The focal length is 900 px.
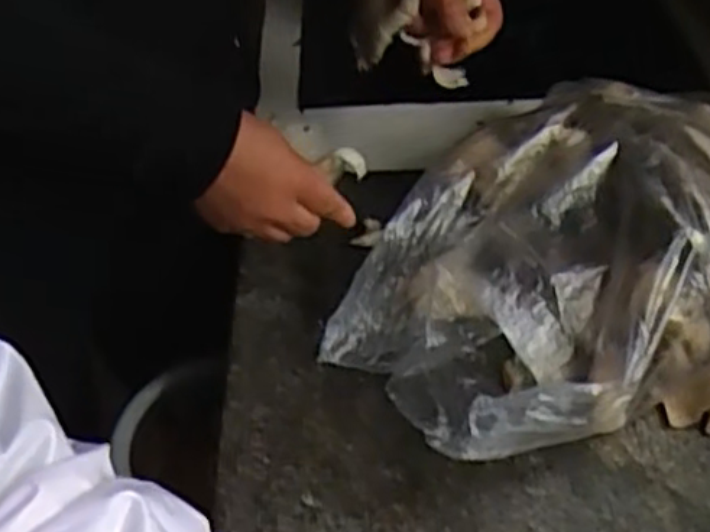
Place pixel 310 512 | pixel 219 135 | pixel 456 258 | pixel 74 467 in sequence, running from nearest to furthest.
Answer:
pixel 74 467
pixel 310 512
pixel 456 258
pixel 219 135

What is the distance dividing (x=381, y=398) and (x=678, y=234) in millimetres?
226

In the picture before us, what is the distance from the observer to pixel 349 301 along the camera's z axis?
67.2 centimetres

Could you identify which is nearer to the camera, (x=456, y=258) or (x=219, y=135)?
(x=456, y=258)

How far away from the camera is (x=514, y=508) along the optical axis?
0.573 meters

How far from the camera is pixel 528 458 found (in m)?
0.592

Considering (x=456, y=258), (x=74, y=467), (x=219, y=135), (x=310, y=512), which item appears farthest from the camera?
(x=219, y=135)

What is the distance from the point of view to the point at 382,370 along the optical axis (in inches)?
25.47

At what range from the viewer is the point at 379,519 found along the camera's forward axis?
0.574m

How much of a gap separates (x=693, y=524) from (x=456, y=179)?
280 mm

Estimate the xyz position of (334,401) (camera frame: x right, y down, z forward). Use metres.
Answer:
(-0.015, 0.095, 0.641)

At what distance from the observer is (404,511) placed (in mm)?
576

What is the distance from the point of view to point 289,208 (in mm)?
626

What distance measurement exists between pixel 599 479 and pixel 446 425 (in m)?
0.102

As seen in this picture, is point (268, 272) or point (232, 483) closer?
point (232, 483)

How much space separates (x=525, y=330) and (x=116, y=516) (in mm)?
333

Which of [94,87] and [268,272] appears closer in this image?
[94,87]

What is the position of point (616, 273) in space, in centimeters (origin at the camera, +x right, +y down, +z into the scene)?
(17.1, 0.5, 59.7)

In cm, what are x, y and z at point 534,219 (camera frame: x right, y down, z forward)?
(12.4, -3.3, 62.7)

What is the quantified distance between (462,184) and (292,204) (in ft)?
0.439

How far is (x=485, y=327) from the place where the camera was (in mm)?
634

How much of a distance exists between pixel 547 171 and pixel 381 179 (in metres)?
0.190

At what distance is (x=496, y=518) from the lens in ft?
1.864
